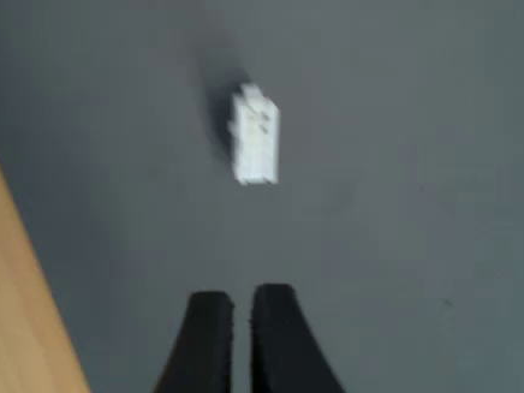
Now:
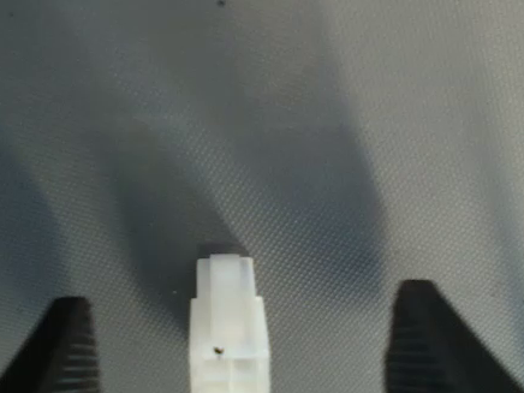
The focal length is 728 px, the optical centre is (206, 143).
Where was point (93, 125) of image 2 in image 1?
[190, 13]
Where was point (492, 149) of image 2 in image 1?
[383, 31]
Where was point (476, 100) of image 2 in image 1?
[374, 4]
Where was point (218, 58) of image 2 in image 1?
out of view
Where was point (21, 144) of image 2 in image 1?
[153, 23]
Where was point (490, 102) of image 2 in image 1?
[380, 5]
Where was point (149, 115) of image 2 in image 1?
[218, 9]
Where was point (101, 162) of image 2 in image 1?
[192, 34]
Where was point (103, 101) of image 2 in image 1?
[196, 0]
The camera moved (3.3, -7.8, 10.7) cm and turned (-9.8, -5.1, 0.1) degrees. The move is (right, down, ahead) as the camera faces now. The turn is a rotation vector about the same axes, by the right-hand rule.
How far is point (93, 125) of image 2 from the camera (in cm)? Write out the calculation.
Same point in image 1: (190, 13)
Lens distortion: small
Corrected for the turn = (190, 13) rotated by (9.8, 5.1, -0.1) degrees = (255, -121)
Parallax in y = -121 − 125 = -246 px
Pixels from centre = -121 − 143 = -264 px
Depth = (focal length × move down − pixels from centre × move ahead) ÷ parallax = (728 × (-7.8) − (-264) × 10.7) ÷ (-246) = (-5678.4 − (-2824.8)) ÷ (-246) = -2853.6 ÷ (-246) = 11.6 cm
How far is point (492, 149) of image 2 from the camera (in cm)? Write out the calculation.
Same point in image 1: (383, 31)
Lens distortion: small
Corrected for the turn = (383, 31) rotated by (9.8, 5.1, -0.1) degrees = (463, -107)
Parallax in y = -107 − 149 = -256 px
Pixels from centre = -107 − 143 = -250 px
Depth = (focal length × move down − pixels from centre × move ahead) ÷ parallax = (728 × (-7.8) − (-250) × 10.7) ÷ (-256) = (-5678.4 − (-2675)) ÷ (-256) = -3003.4 ÷ (-256) = 11.7 cm
